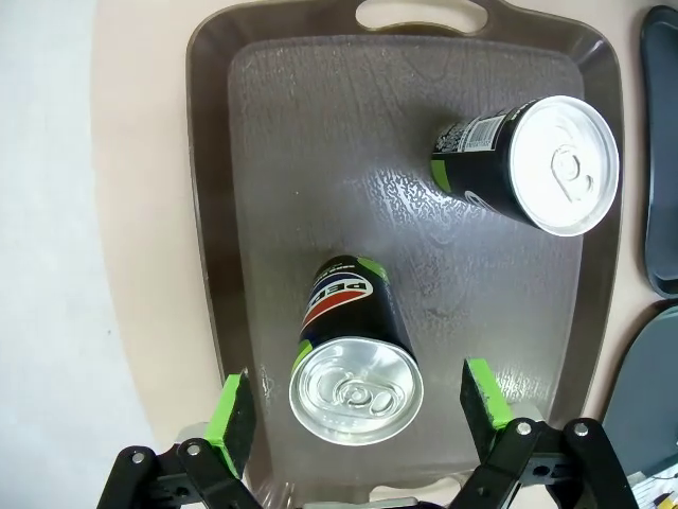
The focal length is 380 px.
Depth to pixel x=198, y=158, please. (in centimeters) around 20.6cm
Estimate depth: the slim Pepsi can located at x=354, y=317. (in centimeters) around 15.0cm
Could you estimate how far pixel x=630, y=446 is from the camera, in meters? around 0.318m
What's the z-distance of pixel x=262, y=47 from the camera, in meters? around 0.209m
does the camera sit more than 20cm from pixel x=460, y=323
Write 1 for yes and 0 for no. 1
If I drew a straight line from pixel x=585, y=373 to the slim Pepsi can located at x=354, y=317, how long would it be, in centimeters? around 23.7cm
